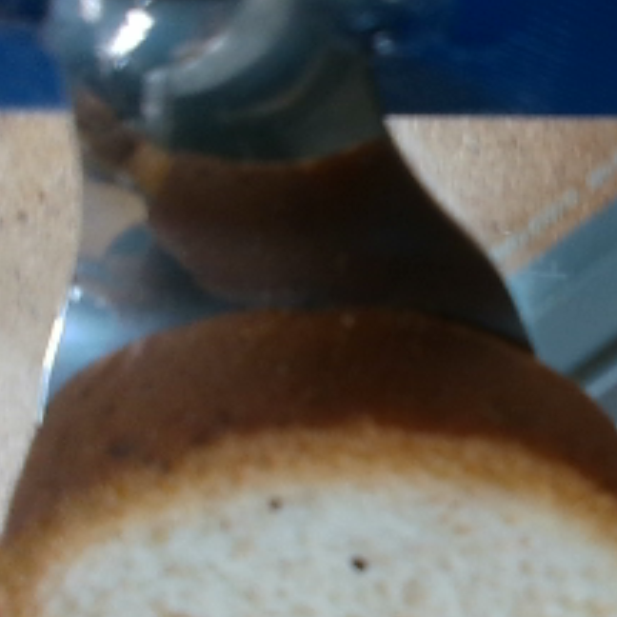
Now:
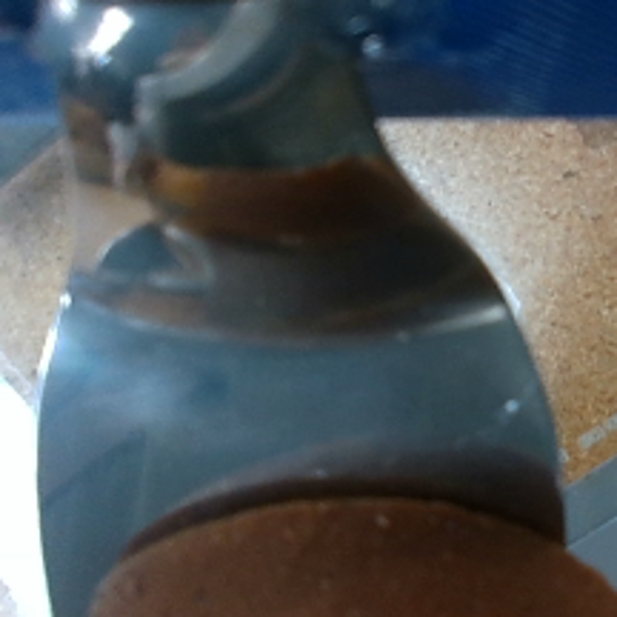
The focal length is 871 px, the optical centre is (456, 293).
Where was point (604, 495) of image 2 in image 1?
[615, 225]
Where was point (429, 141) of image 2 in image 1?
out of view
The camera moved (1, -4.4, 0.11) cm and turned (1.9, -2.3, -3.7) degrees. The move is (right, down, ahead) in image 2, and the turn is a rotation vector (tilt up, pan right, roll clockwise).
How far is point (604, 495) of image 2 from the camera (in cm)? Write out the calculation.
Same point in image 1: (615, 225)
Lens distortion: small
With the camera's turn undone = (615, 225) rotated by (-1.9, 2.3, 3.7) degrees = (654, 265)
Disparity in y = 265 − 495 = -230 px
Pixels from centre = 265 − 293 = -28 px
Depth = (focal length × move down − pixels from centre × move ahead) ÷ disparity = (871 × (-4.4) − (-28) × 0.11) ÷ (-230) = (-3832.4 − (-3.08)) ÷ (-230) = -3829.32 ÷ (-230) = 16.6 cm
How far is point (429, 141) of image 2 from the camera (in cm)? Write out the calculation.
Same point in image 1: out of view, so can't triangulate
Depth by eye ≈ 23.2 cm
